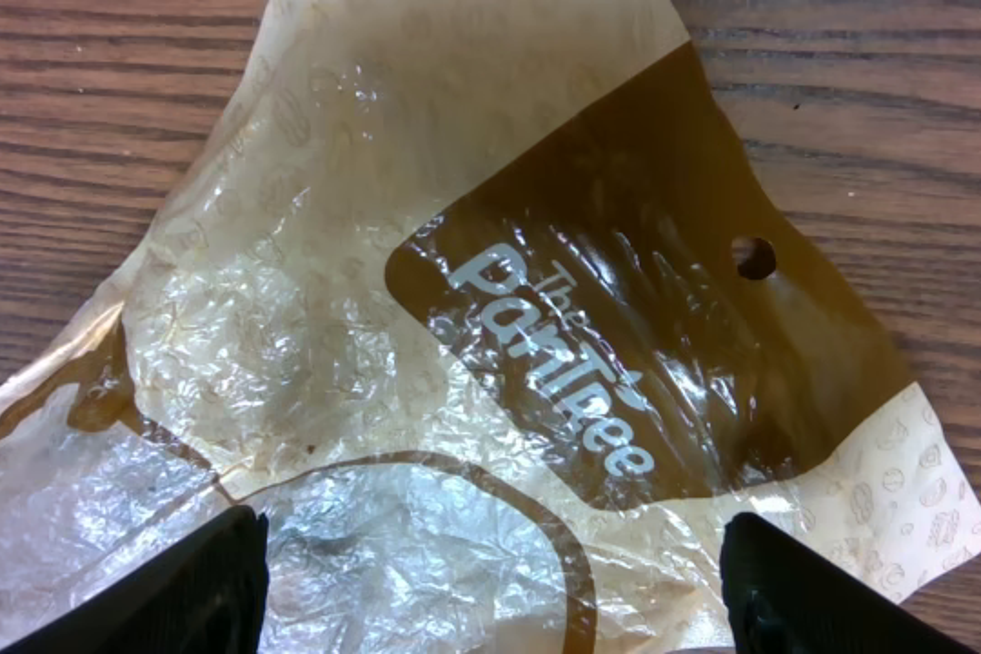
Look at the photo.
Prompt: Still short of the packet after the jaws advance 50 mm straight ahead? Reply YES or NO.
Response: NO

Prompt: The packet is the target. How far do I shift sideways and vertically to align?
Response: Left: 13 mm, then up: 24 mm

